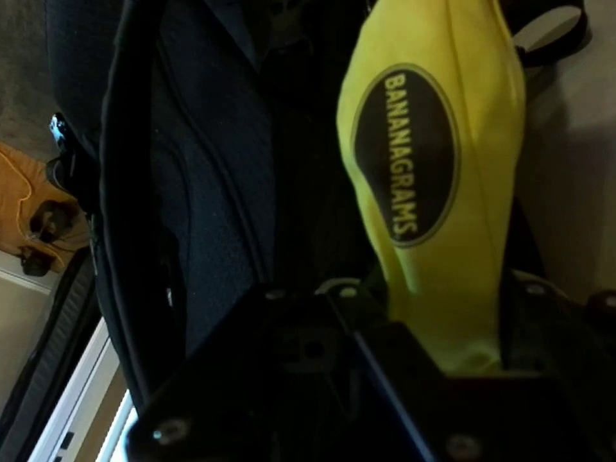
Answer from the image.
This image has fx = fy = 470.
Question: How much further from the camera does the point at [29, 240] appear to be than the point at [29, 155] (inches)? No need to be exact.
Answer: 93 in

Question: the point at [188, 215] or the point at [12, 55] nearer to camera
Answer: the point at [188, 215]

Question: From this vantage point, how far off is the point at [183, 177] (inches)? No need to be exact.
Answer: 14 in

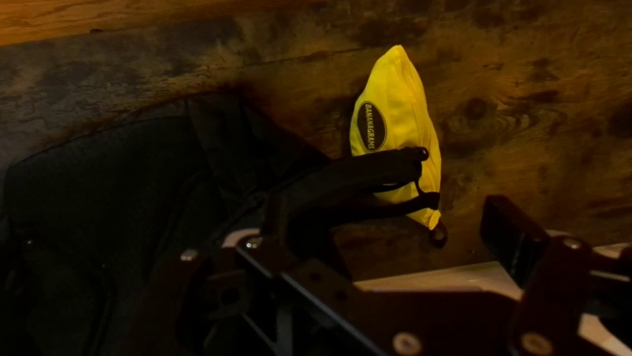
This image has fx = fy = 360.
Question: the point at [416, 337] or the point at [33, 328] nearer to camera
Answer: the point at [416, 337]

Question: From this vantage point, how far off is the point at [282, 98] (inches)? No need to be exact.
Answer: 15 in

